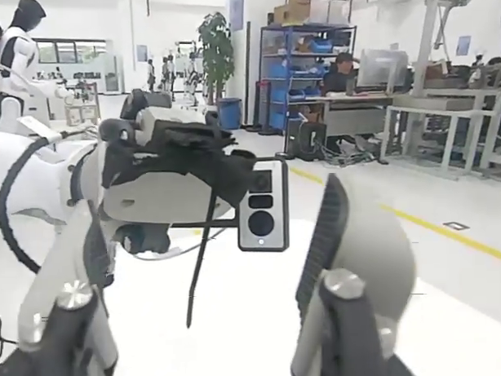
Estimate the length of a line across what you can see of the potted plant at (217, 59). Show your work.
True span ≈ 122.1 cm
Endpoints: (212, 13), (222, 95)
Span in the image = √((222 − 212)² + (95 − 13)²) = 83 px
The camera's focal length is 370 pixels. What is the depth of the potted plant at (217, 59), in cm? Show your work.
Distance = focal length × true span ÷ span in the image = 370 × 122.1 ÷ 83 = 544.3 cm
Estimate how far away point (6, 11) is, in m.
6.141
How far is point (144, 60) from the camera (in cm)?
664.7
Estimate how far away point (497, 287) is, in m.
1.803
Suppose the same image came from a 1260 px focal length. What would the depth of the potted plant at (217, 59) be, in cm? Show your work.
Distance = focal length × true span ÷ span in the image = 1260 × 122.1 ÷ 83 = 1853.6 cm
